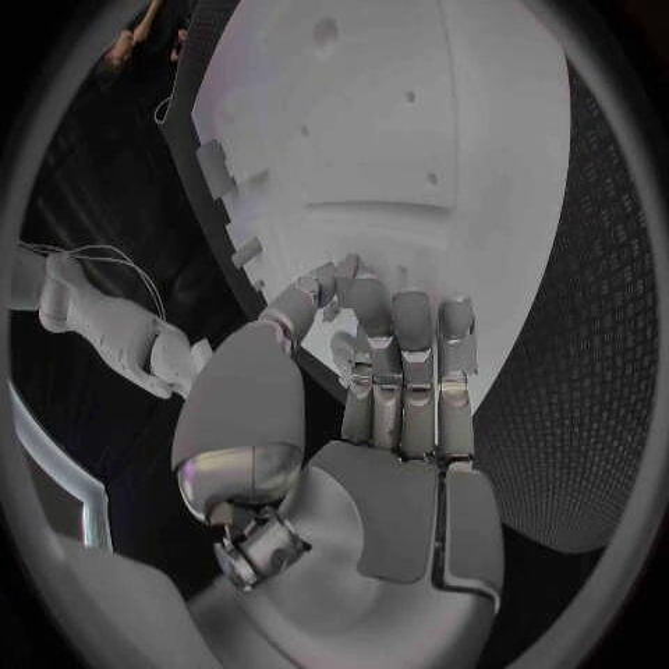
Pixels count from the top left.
From where the picture was taken, the surface at <340, 230> is about 12.7 cm away.
The distance from the surface at <377, 133> to the surface at <329, 227> is 6.9 cm.
Comparing the surface at <498, 413> and the surface at <477, 213>, the more distant object is the surface at <498, 413>.
In camera coordinates, the surface at <386, 162> has a depth of 7.7 cm.
